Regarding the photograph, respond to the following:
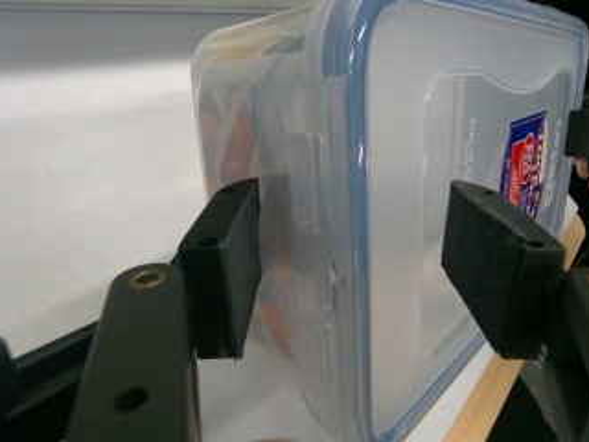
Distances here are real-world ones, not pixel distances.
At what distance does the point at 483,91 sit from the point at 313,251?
0.333 feet

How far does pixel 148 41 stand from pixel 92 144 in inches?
3.48

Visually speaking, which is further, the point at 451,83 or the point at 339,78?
the point at 451,83

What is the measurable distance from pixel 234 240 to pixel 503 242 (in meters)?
0.06

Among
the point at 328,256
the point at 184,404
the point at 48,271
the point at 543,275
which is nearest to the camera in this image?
the point at 184,404

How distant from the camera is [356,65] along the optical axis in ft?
0.28

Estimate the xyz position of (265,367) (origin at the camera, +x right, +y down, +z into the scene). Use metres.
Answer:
(-0.012, 0.063, 0.174)

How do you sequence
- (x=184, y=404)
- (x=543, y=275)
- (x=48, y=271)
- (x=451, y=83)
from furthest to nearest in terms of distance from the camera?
(x=48, y=271), (x=451, y=83), (x=543, y=275), (x=184, y=404)

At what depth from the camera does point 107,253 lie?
17.4 centimetres

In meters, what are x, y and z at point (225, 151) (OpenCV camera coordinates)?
(-0.023, -0.024, 0.139)

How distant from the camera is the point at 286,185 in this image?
10.7 centimetres

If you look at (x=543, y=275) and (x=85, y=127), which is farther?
(x=85, y=127)

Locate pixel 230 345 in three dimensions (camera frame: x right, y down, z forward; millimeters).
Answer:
(-13, 26, 84)

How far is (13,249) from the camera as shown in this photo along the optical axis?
0.521ft

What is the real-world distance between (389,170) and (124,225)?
12.8 cm

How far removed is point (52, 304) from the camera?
155mm

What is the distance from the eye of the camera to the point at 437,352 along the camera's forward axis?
0.16 meters

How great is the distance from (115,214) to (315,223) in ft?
0.39

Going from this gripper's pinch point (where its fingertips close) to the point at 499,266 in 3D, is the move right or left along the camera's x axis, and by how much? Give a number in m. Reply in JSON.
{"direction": "right", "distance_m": 0.023}

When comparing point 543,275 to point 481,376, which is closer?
point 543,275

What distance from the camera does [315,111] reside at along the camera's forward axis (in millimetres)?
94

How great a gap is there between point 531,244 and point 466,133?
0.281 feet

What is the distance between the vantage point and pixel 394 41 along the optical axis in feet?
0.32

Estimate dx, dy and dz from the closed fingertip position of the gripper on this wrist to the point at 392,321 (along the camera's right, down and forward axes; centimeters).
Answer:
(1.2, 3.0, 1.5)

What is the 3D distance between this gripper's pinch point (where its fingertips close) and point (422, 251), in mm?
36

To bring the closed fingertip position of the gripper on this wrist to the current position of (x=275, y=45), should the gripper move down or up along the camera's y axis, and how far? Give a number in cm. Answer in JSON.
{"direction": "up", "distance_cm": 4.9}

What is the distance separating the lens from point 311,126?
0.314 feet
